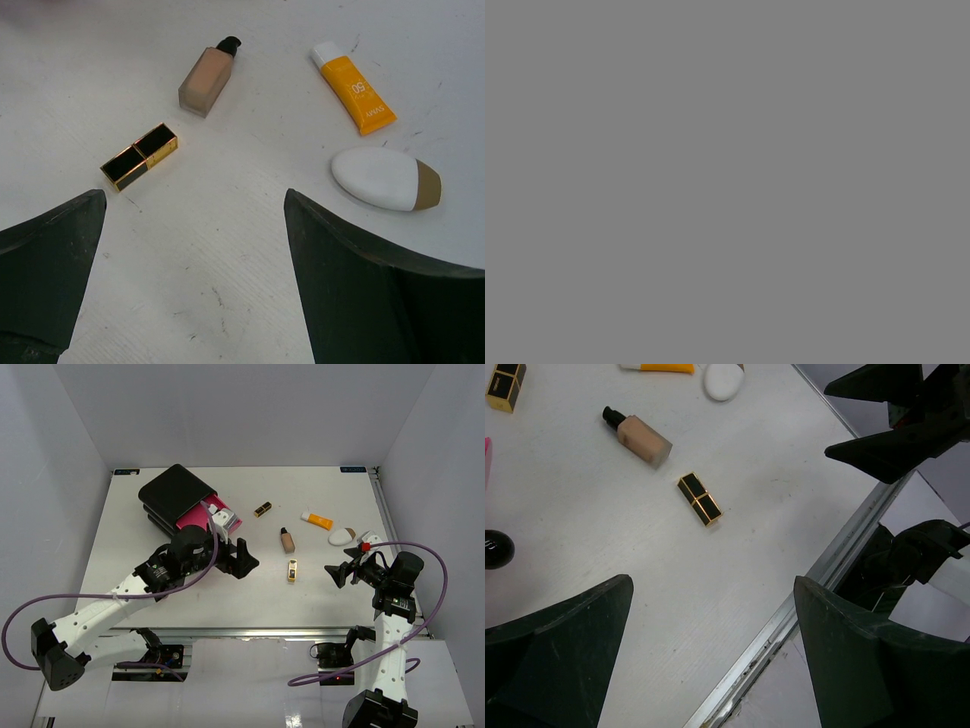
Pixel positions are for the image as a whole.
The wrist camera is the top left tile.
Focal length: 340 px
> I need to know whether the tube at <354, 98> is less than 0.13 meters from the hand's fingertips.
No
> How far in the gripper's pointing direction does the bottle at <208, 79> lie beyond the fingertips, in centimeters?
20.1 centimeters
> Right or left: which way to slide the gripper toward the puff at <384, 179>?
Right
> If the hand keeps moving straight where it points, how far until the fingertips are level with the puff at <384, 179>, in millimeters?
103 millimeters
